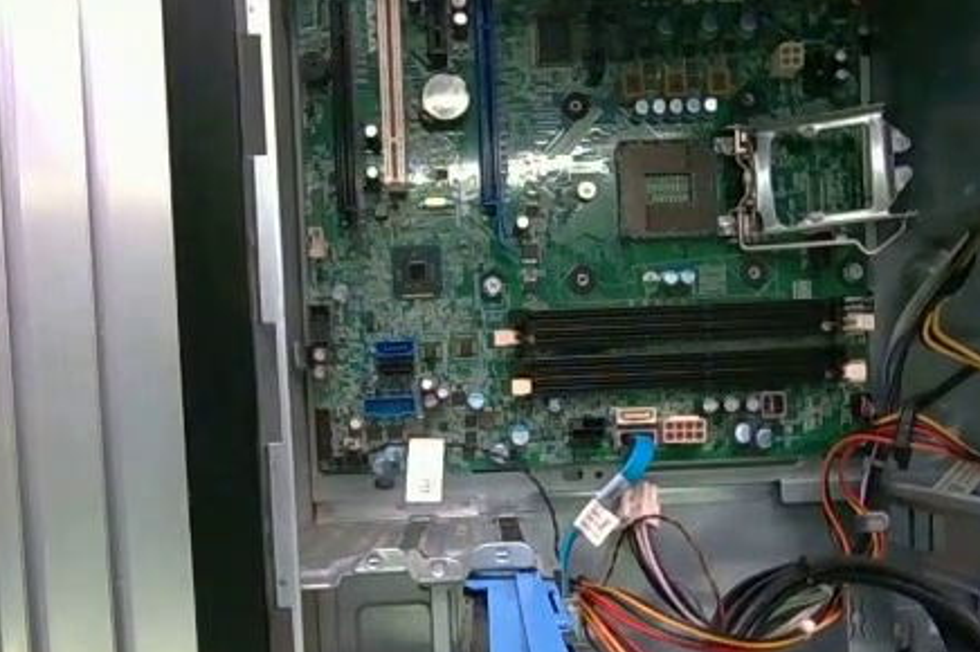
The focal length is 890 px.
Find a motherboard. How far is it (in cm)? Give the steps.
Position in the image: (551, 279)
Edges: (304, 189), (868, 176)
Span in the image = sqrt((868 - 304)**2 + (189 - 176)**2) = 564 px
Real span ~ 24.1 cm
Depth = focal length * real span / span in the image = 890 * 24.1 / 564 = 38.0 cm
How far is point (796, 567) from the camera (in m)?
0.354
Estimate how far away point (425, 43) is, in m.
0.378
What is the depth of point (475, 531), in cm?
32.0
